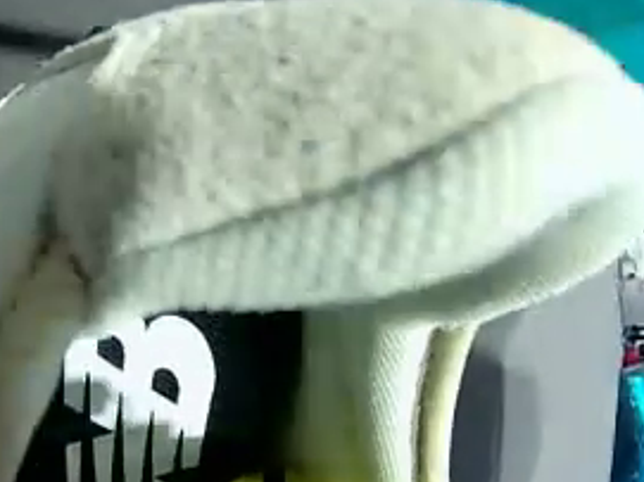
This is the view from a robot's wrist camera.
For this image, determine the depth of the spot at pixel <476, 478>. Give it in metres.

I'd say 0.277 m.

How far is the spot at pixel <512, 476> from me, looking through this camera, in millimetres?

323 mm.

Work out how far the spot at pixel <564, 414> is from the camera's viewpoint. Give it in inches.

I'd estimate 17.1 in.

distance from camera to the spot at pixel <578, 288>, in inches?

I'd estimate 19.9 in.

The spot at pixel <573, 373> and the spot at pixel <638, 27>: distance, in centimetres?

They're about 35.2 cm apart.

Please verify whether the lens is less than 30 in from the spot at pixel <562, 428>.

Yes

